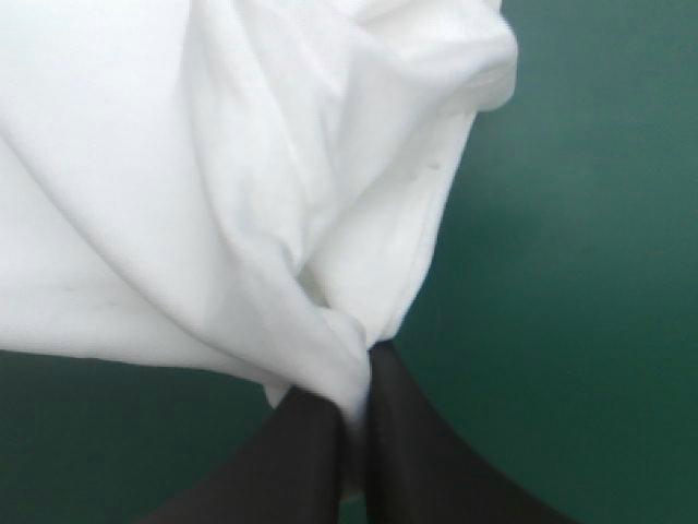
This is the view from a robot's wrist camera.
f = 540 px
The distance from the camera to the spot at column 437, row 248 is 18.7 cm.
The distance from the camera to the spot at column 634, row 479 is 20.2 cm.
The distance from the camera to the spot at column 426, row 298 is 19.3 cm.
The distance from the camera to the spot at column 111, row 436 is 22.2 cm.
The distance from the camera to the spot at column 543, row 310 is 19.0 cm.
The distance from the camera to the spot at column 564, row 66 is 16.9 cm.
